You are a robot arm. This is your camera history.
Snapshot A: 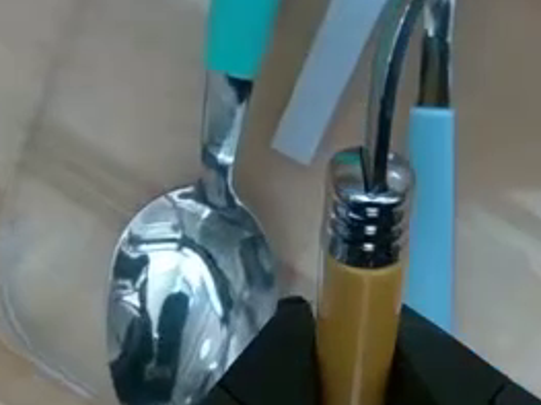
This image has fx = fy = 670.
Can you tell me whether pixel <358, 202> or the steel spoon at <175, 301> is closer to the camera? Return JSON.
{"value": "pixel <358, 202>"}

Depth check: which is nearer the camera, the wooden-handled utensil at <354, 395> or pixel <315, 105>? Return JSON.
{"value": "wooden-handled utensil at <354, 395>"}

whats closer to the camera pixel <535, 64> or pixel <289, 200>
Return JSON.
{"value": "pixel <535, 64>"}

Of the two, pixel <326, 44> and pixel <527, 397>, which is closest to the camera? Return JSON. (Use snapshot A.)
{"value": "pixel <527, 397>"}

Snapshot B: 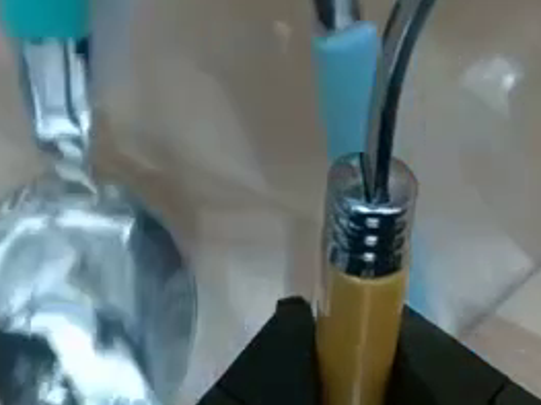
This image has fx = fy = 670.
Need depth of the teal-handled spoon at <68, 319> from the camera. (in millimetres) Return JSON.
{"value_mm": 152}

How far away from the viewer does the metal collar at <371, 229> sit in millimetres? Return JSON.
{"value_mm": 81}

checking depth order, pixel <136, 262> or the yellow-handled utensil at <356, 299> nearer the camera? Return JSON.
{"value": "yellow-handled utensil at <356, 299>"}

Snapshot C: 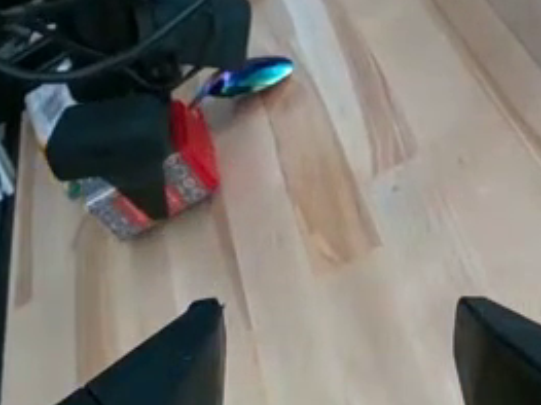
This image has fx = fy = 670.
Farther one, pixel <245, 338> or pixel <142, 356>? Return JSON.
{"value": "pixel <245, 338>"}

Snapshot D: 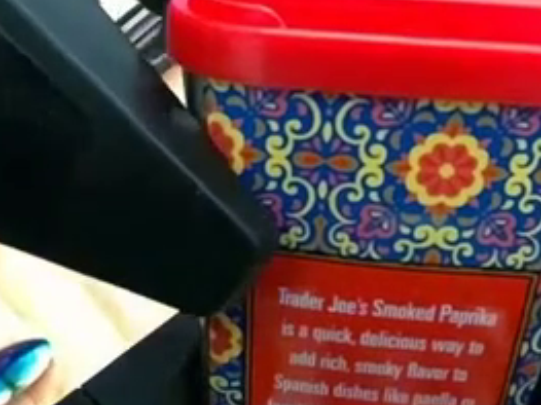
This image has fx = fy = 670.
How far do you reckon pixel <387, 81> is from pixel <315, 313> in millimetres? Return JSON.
{"value_mm": 26}

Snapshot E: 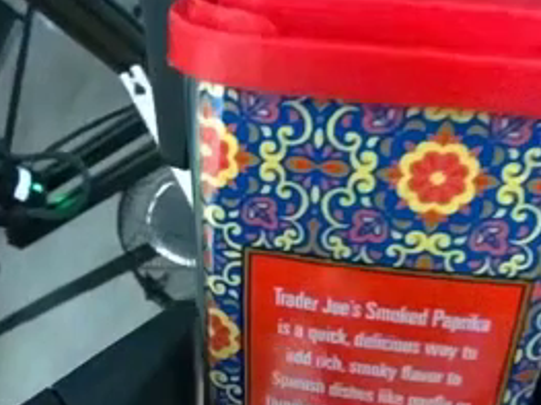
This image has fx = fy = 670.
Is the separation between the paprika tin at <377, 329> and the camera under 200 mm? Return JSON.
{"value": true}

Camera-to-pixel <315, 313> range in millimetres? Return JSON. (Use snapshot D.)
{"value_mm": 70}

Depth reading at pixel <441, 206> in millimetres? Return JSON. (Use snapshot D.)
{"value_mm": 63}

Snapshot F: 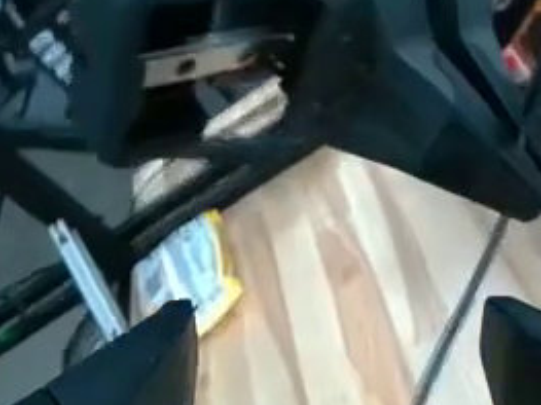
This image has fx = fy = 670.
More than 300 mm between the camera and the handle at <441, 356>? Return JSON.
{"value": true}

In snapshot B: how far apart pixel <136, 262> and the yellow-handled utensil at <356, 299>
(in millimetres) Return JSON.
{"value_mm": 76}

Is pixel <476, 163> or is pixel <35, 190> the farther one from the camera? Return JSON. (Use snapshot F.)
{"value": "pixel <35, 190>"}

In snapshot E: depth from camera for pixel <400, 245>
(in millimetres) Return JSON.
{"value_mm": 68}

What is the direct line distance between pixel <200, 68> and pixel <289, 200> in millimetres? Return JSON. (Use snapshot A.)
{"value_mm": 32}

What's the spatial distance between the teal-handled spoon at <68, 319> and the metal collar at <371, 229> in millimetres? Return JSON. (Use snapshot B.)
{"value_mm": 95}

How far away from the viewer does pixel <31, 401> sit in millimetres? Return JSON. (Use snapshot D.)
{"value_mm": 435}

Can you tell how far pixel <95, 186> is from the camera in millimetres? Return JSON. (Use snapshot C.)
{"value_mm": 445}

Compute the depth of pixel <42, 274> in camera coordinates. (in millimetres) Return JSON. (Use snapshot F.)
{"value_mm": 881}

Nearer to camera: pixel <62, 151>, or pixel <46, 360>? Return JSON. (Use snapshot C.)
{"value": "pixel <62, 151>"}

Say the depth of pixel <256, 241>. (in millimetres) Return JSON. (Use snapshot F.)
{"value_mm": 686}

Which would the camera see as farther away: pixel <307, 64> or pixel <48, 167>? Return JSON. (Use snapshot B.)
{"value": "pixel <48, 167>"}

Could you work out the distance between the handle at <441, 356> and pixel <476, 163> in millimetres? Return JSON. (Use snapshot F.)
{"value_mm": 321}

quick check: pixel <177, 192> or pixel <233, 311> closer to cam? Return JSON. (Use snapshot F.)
{"value": "pixel <233, 311>"}

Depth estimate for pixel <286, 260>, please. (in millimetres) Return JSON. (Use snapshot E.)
{"value_mm": 71}

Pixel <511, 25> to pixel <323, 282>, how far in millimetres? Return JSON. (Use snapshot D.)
{"value_mm": 30}

